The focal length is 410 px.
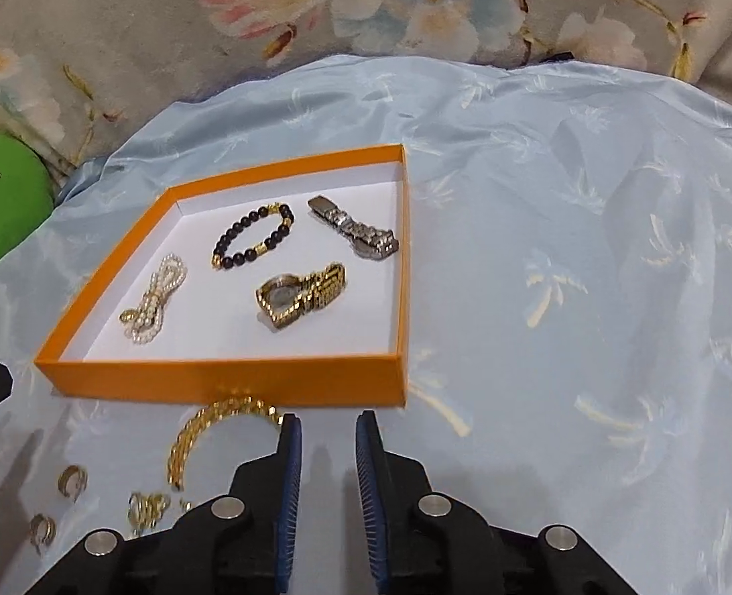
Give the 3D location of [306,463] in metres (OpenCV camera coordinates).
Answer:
(-0.022, 0.064, 0.150)

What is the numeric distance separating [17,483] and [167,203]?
25.4cm

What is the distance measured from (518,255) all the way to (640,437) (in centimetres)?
12.4

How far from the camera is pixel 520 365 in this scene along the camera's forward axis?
0.553ft

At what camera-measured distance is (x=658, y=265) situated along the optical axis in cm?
19.1

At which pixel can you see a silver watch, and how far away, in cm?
[356, 227], 25.9 cm

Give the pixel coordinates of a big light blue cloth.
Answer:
(626,291)

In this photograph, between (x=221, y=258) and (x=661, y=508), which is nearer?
(x=661, y=508)

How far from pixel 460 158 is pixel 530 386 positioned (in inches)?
8.55

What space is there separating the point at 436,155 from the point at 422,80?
0.105 m

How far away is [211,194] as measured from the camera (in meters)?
0.331

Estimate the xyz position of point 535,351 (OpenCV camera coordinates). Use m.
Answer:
(0.076, 0.023, 0.173)

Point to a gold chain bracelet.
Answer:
(192, 431)

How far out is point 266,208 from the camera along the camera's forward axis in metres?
0.308

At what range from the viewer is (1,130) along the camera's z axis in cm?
45.1

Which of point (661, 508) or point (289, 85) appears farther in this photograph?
point (289, 85)

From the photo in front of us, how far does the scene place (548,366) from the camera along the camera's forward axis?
165mm

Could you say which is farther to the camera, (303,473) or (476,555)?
(303,473)

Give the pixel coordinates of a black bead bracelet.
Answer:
(252, 237)

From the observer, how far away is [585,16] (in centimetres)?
36.4

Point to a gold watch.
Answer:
[301, 294]

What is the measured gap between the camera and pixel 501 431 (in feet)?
0.483

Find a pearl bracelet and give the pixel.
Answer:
(155,298)
